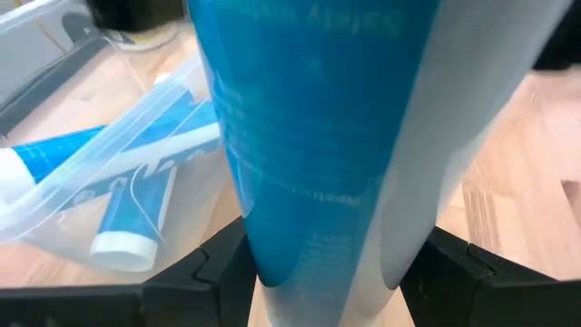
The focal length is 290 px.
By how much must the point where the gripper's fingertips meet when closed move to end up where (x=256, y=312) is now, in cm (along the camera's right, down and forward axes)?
(-3.8, 9.4, 11.8)

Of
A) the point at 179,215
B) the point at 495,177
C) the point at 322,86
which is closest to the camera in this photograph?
the point at 322,86

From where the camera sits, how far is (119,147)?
14.3cm

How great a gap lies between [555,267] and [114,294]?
315 millimetres

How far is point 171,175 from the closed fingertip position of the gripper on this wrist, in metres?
0.168

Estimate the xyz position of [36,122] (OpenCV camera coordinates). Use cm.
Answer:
(-33.5, -5.8, 38.1)

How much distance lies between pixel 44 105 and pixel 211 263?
0.478m

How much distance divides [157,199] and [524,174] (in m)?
0.344

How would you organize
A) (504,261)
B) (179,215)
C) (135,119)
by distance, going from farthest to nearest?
(179,215)
(135,119)
(504,261)

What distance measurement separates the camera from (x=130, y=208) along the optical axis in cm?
21.7

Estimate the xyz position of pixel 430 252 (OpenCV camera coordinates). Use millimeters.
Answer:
(35, 22, 74)

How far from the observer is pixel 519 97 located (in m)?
0.364

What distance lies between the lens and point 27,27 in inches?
9.21

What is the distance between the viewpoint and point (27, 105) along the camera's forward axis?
0.390 metres

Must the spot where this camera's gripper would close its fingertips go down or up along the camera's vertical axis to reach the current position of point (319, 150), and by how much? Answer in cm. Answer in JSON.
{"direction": "up", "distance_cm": 2.2}

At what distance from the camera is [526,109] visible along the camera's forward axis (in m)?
0.350

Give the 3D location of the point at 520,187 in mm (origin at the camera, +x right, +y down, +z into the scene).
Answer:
(221, 21, 283)

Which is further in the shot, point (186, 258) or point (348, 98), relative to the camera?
point (186, 258)

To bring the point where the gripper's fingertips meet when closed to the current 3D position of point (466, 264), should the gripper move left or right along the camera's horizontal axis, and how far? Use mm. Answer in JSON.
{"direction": "right", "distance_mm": 28}

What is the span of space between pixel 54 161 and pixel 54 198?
7.3 cm

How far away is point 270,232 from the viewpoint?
66mm

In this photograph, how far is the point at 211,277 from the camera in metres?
0.061

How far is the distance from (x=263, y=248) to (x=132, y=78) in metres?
0.444

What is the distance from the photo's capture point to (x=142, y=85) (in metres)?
0.412

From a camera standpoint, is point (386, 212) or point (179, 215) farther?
point (179, 215)

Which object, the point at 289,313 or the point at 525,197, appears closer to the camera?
the point at 289,313

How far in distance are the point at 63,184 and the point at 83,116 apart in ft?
1.046
